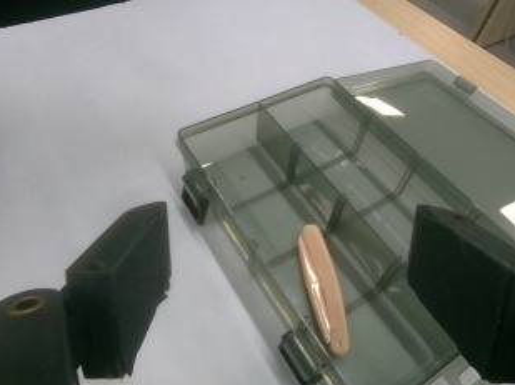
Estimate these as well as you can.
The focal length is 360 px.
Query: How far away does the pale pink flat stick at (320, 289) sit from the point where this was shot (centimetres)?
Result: That's 21.3 centimetres.
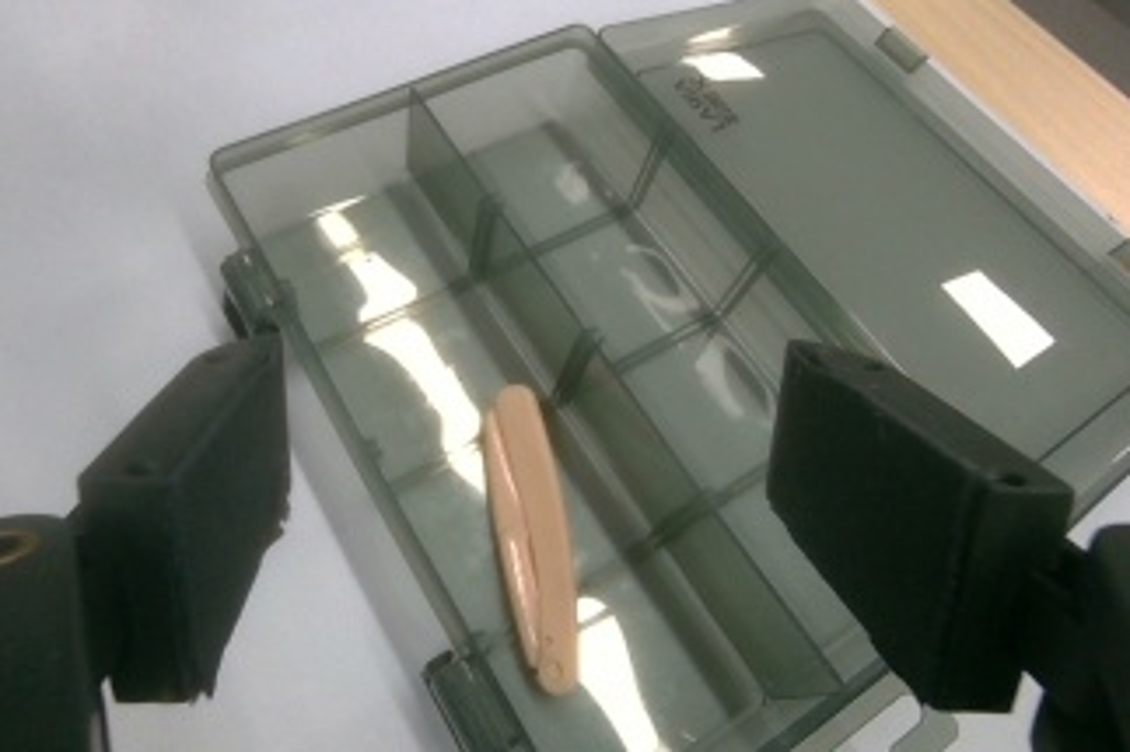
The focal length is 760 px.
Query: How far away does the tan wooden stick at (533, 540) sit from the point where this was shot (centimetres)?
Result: That's 19.7 centimetres.
